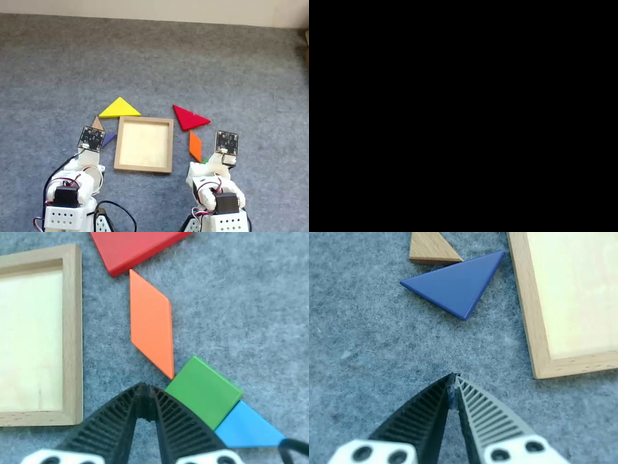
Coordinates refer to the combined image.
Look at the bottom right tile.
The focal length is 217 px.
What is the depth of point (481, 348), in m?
0.133
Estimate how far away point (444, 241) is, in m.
0.132
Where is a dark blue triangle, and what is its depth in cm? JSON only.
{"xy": [456, 284], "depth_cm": 12.7}
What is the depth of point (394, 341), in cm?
13.9
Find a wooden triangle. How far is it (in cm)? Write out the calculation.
Pixel: (430, 248)
Opposite edges: (409, 247), (454, 249)
Size in pixels = √((454 − 409)² + (249 − 247)²) = 45 px
True size ≈ 2.7 cm
Distance = focal length × true size / size in pixels = 217 × 2.7 / 45 = 13.0 cm
